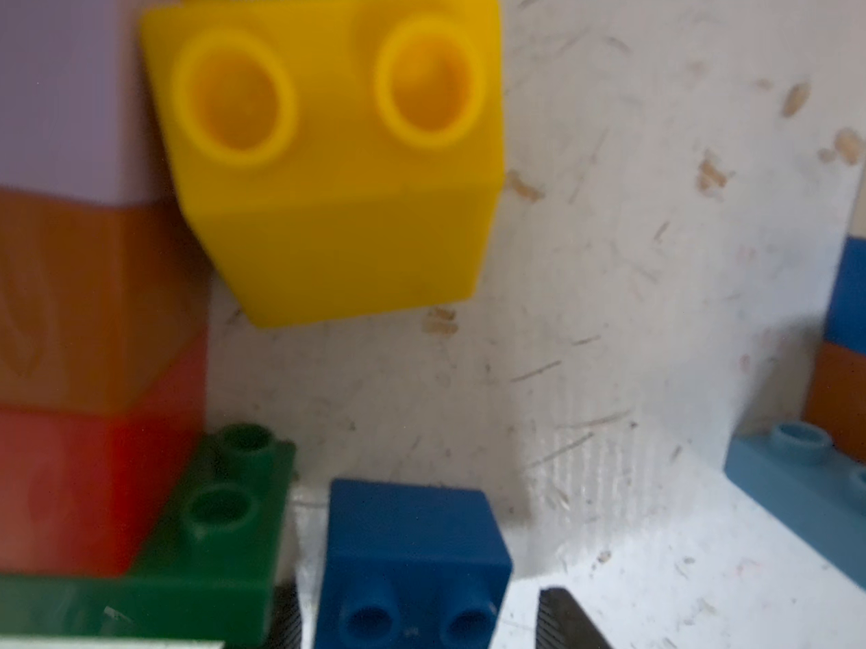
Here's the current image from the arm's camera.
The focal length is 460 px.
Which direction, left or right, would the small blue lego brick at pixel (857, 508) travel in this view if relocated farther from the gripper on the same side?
right
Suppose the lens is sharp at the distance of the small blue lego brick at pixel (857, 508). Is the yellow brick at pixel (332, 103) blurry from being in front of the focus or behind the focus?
in front of the focus
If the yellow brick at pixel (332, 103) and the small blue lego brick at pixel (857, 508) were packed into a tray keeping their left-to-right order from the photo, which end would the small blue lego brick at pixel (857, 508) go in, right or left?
right
